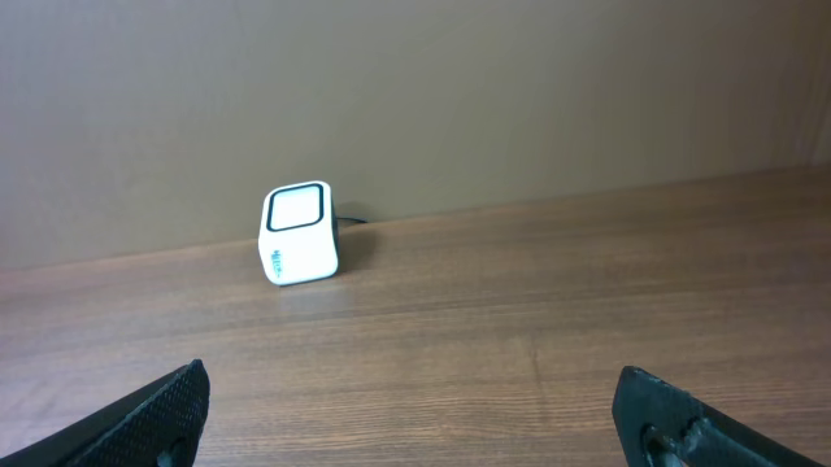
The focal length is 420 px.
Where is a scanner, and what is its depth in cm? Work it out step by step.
Pixel: (299, 234)
Edge pixels: (259, 235), (337, 231)
Apparent size = sqrt((337 - 259)^2 + (235 - 231)^2) = 78 px
Physical size: about 9.4 cm
Distance from the camera = focal length * physical size / apparent size = 420 * 9.4 / 78 = 50.6 cm
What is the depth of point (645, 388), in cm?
8.3
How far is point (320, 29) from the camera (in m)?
0.53
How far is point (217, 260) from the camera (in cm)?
61.7
